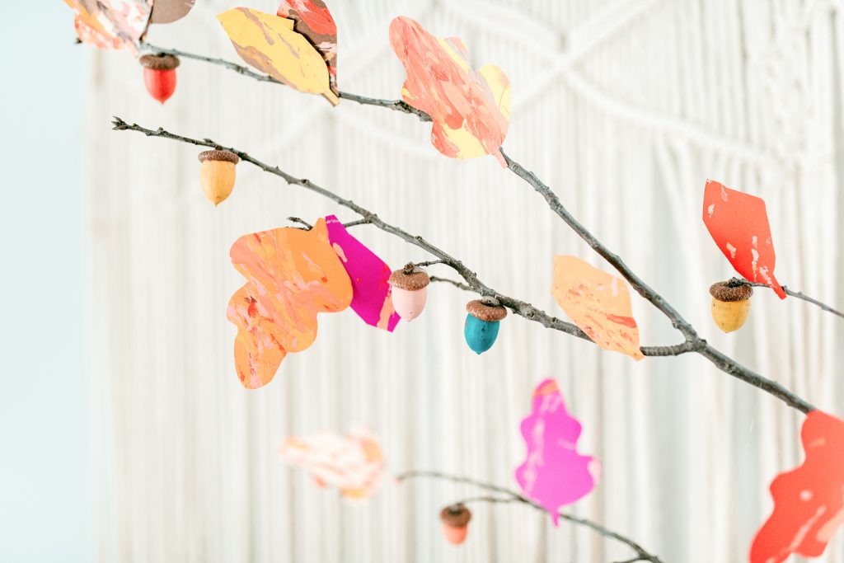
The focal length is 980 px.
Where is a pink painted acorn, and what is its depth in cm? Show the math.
Location: (410, 291)
Endpoints: (408, 321), (411, 262)
Size in the image = sqrt((411 - 408)^2 + (321 - 262)^2) = 59 px
Physical size: about 2.5 cm
Distance = focal length * physical size / size in the image = 980 * 2.5 / 59 = 41.5 cm
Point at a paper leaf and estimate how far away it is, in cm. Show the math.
Location: (282, 296)
Endpoints: (245, 386), (321, 218)
Size in the image = sqrt((321 - 245)^2 + (386 - 218)^2) = 184 px
Physical size: about 8.0 cm
Distance = focal length * physical size / size in the image = 980 * 8.0 / 184 = 42.6 cm
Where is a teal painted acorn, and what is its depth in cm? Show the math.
Location: (483, 323)
Endpoints: (475, 353), (489, 297)
Size in the image = sqrt((489 - 475)^2 + (353 - 297)^2) = 58 px
Physical size: about 2.5 cm
Distance = focal length * physical size / size in the image = 980 * 2.5 / 58 = 42.2 cm
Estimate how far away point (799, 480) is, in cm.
39.2
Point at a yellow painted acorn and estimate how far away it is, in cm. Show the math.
Location: (217, 174)
Endpoints: (216, 206), (218, 150)
Size in the image = sqrt((218 - 216)^2 + (206 - 150)^2) = 56 px
Physical size: about 2.6 cm
Distance = focal length * physical size / size in the image = 980 * 2.6 / 56 = 45.5 cm
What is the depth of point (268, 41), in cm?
41.2
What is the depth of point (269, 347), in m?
0.435
